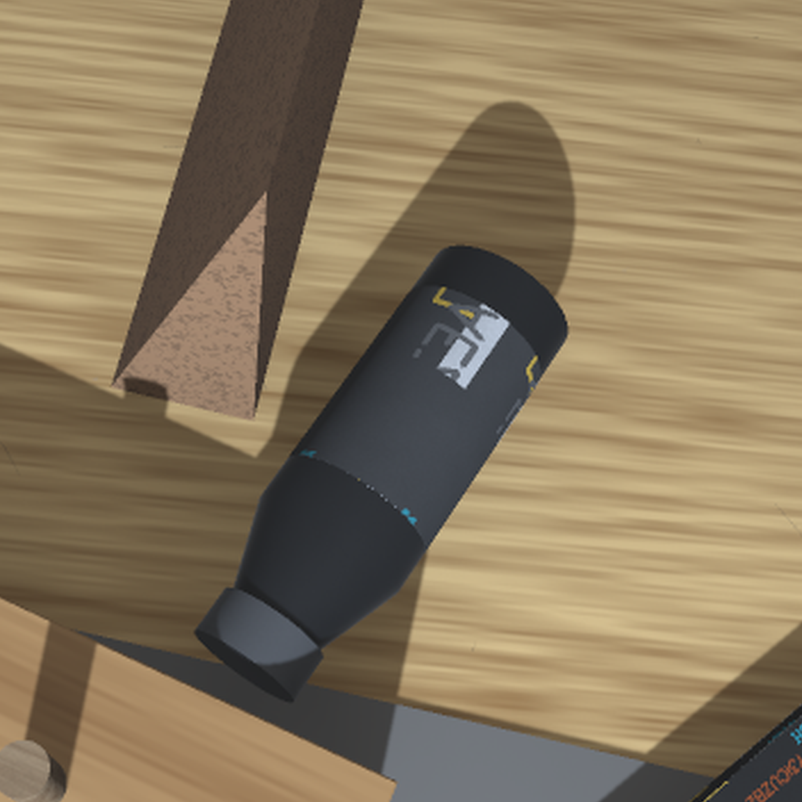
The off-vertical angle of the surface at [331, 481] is 72°.
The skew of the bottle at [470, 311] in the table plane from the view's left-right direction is 57°.
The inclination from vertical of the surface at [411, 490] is 59°.
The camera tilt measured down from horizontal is 67°.
